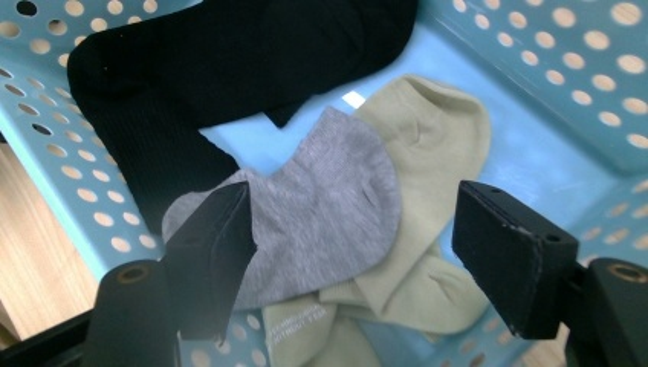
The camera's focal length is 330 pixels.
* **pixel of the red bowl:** No red bowl visible
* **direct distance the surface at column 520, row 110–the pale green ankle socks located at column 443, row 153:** 4.8 centimeters
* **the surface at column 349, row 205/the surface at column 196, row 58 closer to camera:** The surface at column 349, row 205
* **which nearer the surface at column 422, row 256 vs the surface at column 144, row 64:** The surface at column 422, row 256
